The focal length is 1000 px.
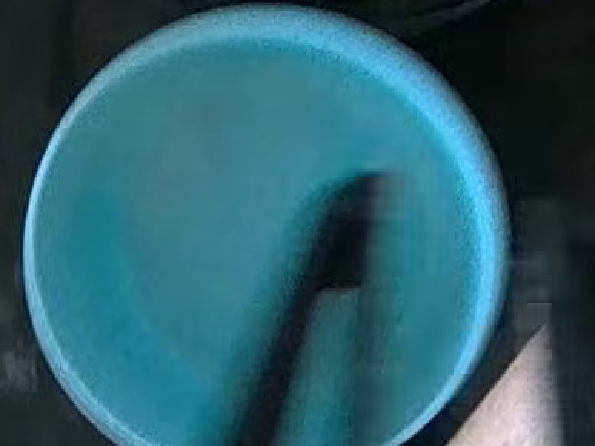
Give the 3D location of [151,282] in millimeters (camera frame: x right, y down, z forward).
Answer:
(-40, 16, 280)

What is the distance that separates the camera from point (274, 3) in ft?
0.929

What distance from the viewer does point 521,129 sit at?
0.921ft

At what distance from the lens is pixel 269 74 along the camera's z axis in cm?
26.8

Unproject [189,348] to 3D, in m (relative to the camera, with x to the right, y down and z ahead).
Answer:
(-0.029, 0.035, 0.281)

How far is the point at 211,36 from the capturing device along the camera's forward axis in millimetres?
259

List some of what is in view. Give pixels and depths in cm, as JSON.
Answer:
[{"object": "small teal bowl", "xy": [169, 222], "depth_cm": 27.8}]

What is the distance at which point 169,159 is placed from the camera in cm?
27.4

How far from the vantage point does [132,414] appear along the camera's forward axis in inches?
10.63

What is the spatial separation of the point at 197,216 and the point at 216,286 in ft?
0.067

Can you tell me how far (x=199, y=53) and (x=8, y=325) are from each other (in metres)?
0.100

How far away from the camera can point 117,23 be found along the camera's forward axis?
0.289 m

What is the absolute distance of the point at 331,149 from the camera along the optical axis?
27.4 cm
